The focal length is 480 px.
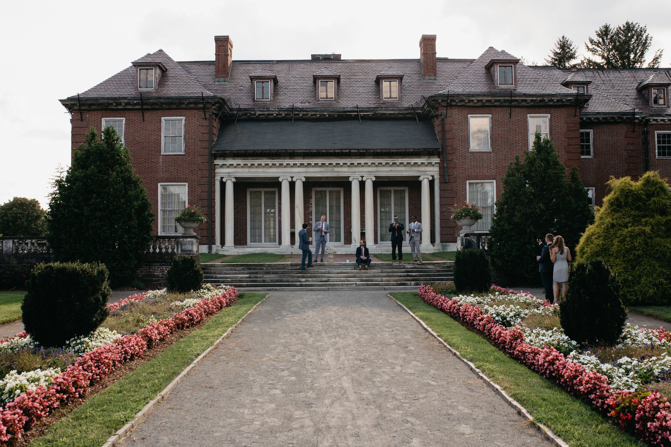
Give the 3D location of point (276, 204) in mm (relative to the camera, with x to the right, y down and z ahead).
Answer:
(-3156, -1043, 25761)

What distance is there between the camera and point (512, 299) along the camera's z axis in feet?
37.8

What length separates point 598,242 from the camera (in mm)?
13493

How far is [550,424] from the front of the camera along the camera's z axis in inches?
191

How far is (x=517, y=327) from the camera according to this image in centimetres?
815

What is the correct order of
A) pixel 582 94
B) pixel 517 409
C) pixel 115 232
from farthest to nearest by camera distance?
pixel 582 94, pixel 115 232, pixel 517 409

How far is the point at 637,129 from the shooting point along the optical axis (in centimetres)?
2670

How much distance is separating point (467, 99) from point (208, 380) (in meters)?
20.9

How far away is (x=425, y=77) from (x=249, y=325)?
22386 millimetres

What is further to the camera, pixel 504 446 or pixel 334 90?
pixel 334 90

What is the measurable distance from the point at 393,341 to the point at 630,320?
5.64 metres

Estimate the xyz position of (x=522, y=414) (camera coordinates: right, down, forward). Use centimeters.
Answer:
(202, 207, 520)

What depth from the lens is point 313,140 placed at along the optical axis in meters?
24.4

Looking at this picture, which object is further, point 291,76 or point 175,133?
point 291,76

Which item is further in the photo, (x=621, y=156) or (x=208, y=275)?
(x=621, y=156)

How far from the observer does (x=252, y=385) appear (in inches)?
248

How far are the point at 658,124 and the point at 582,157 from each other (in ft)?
15.7

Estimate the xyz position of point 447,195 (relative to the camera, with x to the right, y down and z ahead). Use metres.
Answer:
(5.62, -1.39, 24.05)

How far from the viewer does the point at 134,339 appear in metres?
7.80

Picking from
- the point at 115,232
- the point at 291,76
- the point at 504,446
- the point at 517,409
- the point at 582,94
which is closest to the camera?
the point at 504,446

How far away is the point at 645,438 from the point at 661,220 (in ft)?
35.4

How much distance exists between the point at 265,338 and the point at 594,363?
5448 millimetres

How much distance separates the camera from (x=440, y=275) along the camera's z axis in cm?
1730
